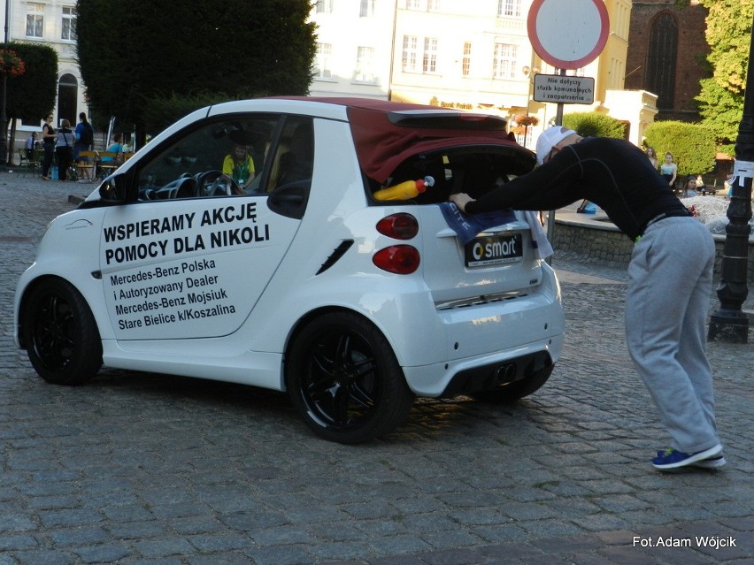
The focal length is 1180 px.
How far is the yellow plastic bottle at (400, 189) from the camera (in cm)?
580.9
